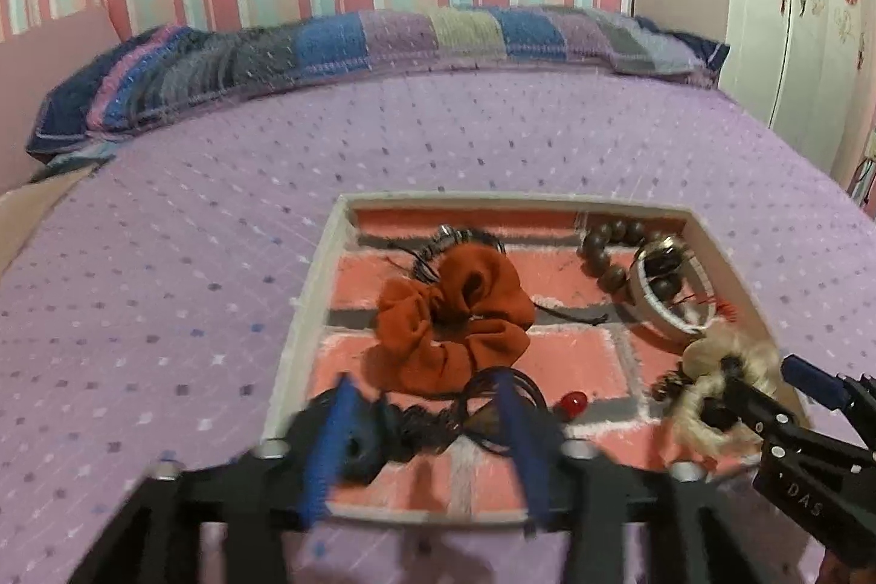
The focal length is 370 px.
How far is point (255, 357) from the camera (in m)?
0.235
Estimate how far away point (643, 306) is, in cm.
22.7
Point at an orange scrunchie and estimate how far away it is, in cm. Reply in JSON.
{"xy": [476, 278], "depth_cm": 20.5}
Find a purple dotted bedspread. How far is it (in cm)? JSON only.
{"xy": [127, 343], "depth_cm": 24.4}
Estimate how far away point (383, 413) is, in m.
0.168
